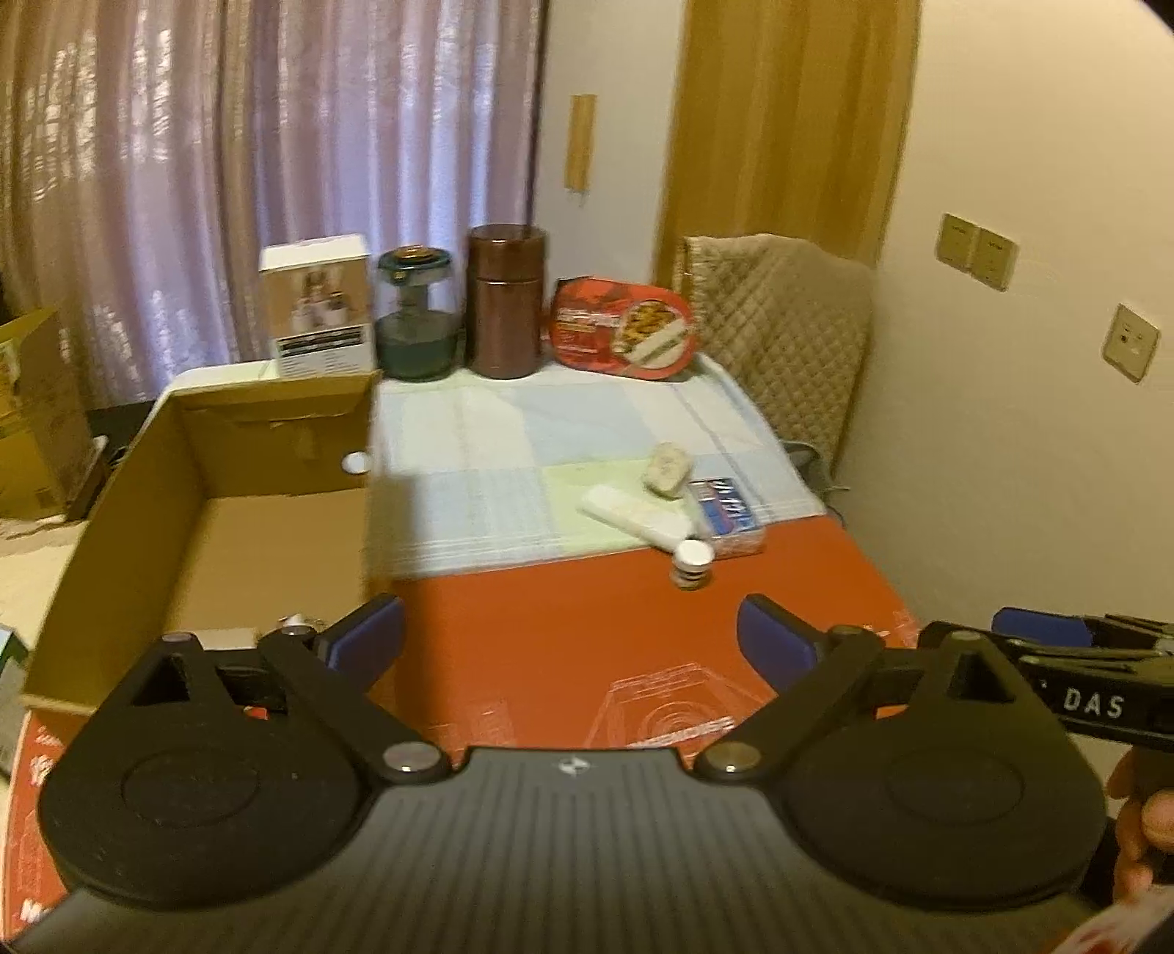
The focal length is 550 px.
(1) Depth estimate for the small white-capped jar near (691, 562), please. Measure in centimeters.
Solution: About 43.6 centimeters.
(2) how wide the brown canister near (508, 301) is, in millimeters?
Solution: Probably around 100 millimeters.
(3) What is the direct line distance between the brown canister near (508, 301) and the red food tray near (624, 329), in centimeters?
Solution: The distance is about 16.3 centimeters.
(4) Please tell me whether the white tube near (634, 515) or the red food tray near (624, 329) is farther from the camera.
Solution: The red food tray is farther.
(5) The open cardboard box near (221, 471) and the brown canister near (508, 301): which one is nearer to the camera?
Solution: The open cardboard box is closest.
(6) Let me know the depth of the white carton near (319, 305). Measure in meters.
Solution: I'd say 0.577 meters.
